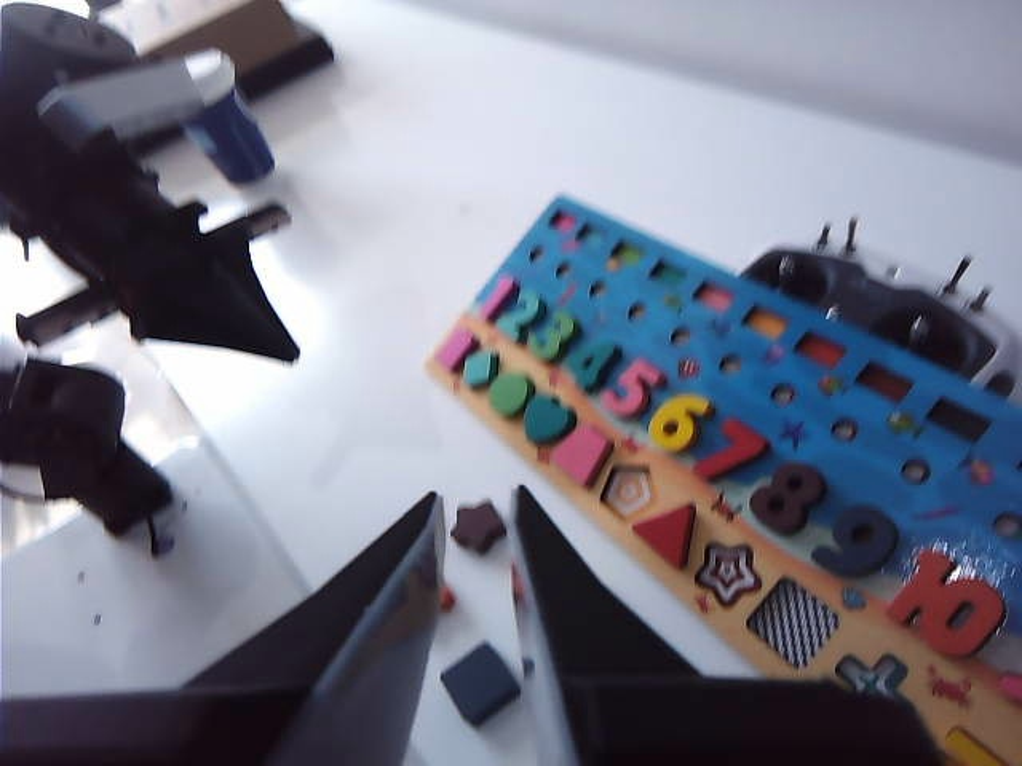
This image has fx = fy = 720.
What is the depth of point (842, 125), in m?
0.555
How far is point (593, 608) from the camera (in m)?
0.081
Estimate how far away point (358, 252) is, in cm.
61.4
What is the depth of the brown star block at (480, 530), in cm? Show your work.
Physical size ≈ 2.8 cm
Endpoints: (460, 506), (492, 544)
Apparent size = √((492 − 460)² + (544 − 506)²) = 50 px
Depth = focal length × physical size / apparent size = 720 × 2.8 / 50 = 40.3 cm
